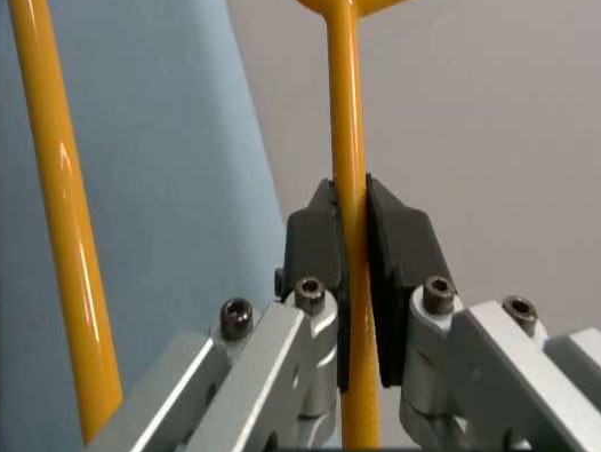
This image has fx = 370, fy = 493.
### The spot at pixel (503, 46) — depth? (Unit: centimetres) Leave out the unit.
55.6

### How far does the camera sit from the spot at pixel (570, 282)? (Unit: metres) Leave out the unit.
0.473

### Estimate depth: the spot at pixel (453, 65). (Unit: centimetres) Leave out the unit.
57.6

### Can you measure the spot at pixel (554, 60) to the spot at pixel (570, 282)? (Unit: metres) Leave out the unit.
0.249

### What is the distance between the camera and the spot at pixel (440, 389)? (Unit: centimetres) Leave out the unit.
8.5

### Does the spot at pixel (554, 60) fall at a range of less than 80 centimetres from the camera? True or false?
True.

